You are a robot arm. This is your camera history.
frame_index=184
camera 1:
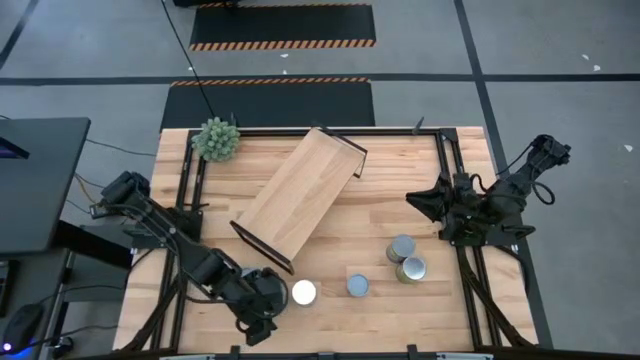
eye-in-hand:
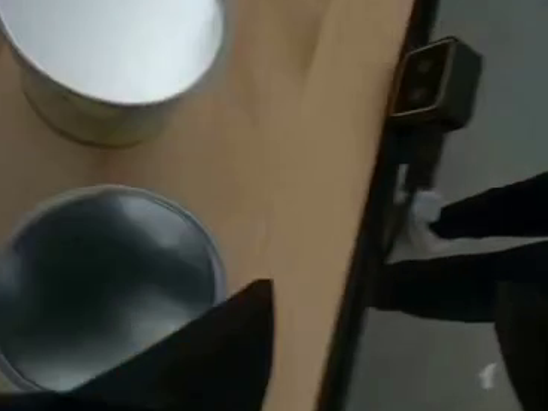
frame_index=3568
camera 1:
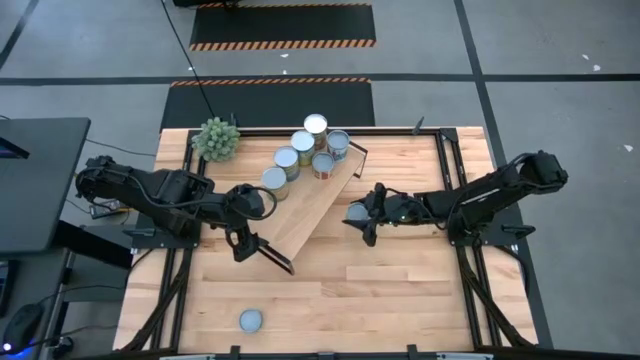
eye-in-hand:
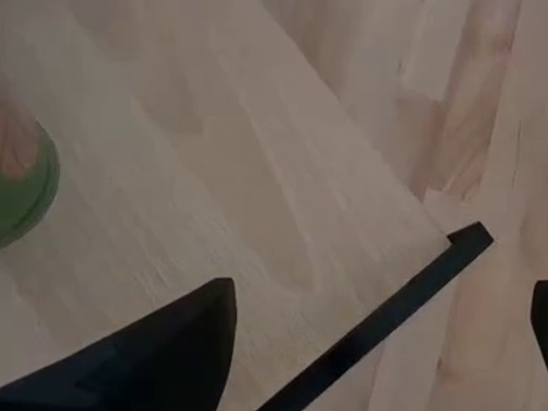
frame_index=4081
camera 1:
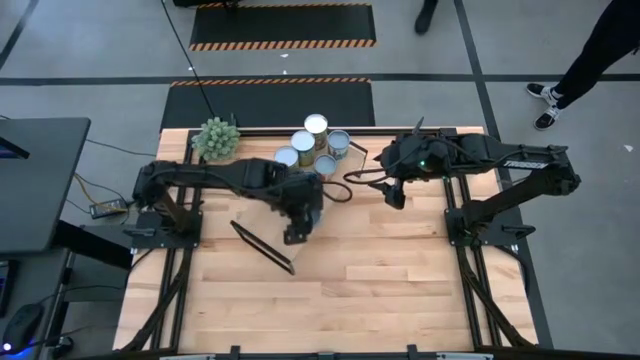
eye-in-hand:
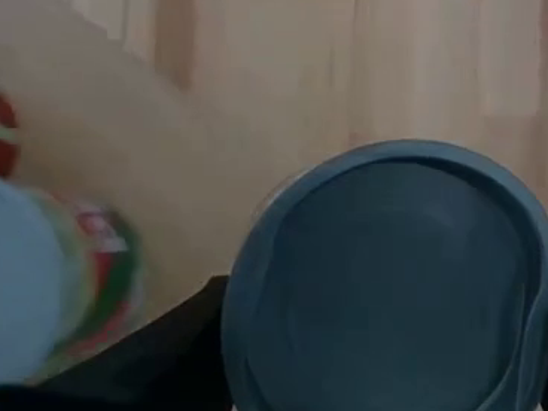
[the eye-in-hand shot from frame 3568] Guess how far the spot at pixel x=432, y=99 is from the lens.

41.2 centimetres

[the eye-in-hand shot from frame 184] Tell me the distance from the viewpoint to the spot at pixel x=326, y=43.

28.9 centimetres

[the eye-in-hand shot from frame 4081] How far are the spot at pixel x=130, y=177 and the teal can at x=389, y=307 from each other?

13.1 centimetres

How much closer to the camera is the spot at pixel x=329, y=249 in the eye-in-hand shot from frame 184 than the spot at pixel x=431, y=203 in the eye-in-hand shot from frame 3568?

10.4 centimetres

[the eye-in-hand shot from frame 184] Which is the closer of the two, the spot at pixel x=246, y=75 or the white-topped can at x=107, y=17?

The white-topped can at x=107, y=17

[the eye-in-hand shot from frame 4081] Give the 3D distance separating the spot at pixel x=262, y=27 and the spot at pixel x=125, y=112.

18.0 centimetres

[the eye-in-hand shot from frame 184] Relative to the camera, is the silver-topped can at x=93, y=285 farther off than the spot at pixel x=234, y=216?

Nope

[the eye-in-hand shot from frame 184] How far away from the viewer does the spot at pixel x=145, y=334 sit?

15.2 centimetres

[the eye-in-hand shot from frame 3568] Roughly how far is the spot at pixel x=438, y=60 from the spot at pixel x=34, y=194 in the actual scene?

34.8 centimetres

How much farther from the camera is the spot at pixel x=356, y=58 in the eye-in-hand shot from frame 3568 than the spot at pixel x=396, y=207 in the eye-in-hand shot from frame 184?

12.2 centimetres

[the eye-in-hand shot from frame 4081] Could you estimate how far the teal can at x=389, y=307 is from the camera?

8.9 centimetres

